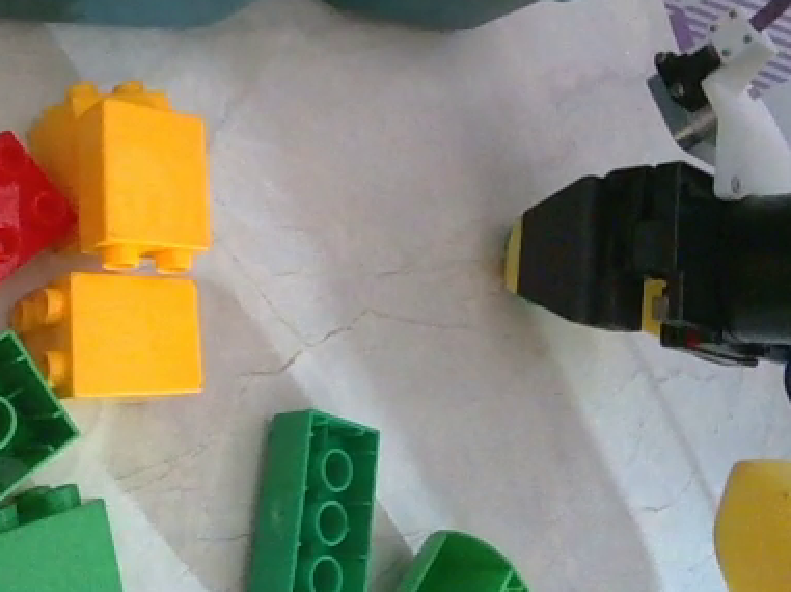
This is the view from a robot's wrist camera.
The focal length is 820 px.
With columns numbered from the left edge, is the column shift that would bring the yellow brick at x=102, y=333 to the centre positive or negative? Answer in JSON. Answer: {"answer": "positive"}
Which side of centre, left or right, is the only one the yellow brick at x=102, y=333 is absent from? Answer in JSON. Answer: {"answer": "right"}
